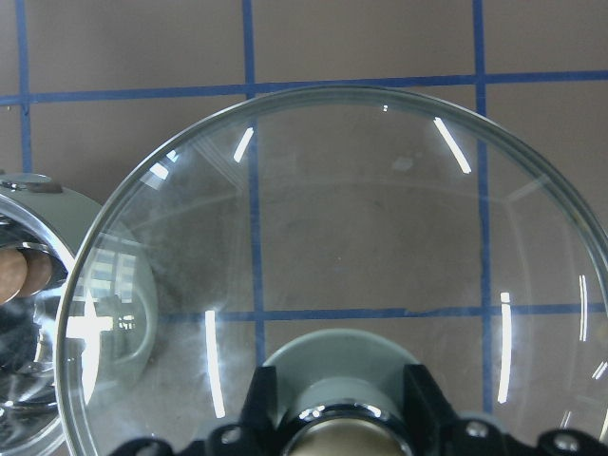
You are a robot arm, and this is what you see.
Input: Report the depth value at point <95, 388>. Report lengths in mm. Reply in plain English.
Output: In this image, the depth of point <95, 388> is roughly 175 millimeters.
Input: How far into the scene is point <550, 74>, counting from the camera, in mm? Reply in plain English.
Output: Point <550, 74> has a depth from the camera of 444 millimeters.
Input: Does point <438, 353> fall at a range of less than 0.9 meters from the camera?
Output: Yep
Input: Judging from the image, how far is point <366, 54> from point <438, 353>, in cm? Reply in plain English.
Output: The distance from point <366, 54> to point <438, 353> is 31.2 centimeters.
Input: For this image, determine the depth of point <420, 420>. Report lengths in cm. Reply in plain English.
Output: The depth of point <420, 420> is 13.6 centimeters.
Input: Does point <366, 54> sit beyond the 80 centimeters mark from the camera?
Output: Nope
